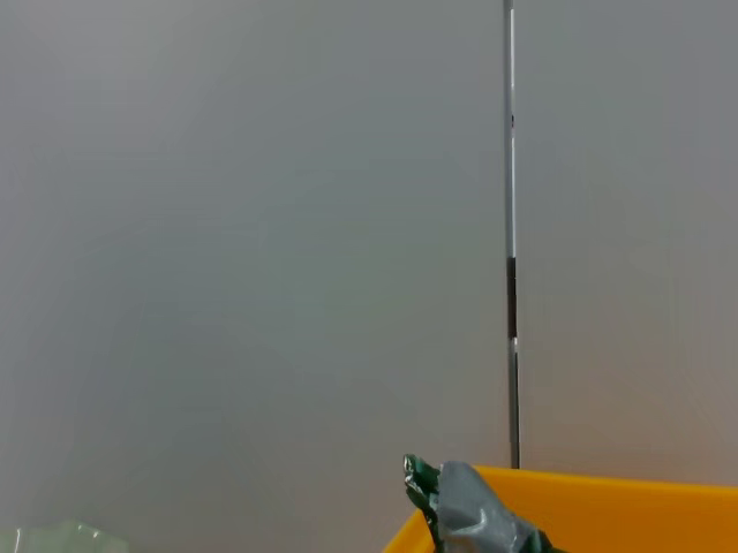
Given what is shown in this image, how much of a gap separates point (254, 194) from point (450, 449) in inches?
7.16

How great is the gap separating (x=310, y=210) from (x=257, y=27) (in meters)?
0.109

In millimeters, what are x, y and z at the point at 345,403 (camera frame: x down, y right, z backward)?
(71, -18, -394)

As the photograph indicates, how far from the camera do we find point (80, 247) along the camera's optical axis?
1.462 feet

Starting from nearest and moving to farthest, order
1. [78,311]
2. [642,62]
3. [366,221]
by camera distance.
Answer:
[642,62], [366,221], [78,311]

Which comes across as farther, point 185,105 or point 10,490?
point 10,490

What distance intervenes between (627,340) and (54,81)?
1.233 ft

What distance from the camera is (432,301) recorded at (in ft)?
1.234

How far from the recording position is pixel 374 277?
0.385 metres

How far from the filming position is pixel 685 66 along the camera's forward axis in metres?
0.334

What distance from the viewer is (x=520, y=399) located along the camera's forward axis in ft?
1.192

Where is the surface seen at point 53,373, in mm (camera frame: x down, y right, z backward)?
(62, -209, -457)

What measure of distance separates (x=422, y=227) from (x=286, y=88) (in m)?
0.112

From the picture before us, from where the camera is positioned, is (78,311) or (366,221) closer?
(366,221)

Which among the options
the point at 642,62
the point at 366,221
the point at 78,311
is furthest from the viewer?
the point at 78,311

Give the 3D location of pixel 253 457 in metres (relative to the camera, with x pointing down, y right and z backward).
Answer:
(0.106, -0.073, -0.414)

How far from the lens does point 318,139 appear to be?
392 mm

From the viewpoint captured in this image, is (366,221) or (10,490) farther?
(10,490)

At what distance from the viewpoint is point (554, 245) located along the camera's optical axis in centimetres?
35.5

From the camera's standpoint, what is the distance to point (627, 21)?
13.41 inches

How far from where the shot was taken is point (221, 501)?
0.421 meters

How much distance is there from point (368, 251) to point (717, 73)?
19.2cm

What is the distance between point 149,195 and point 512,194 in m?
0.219
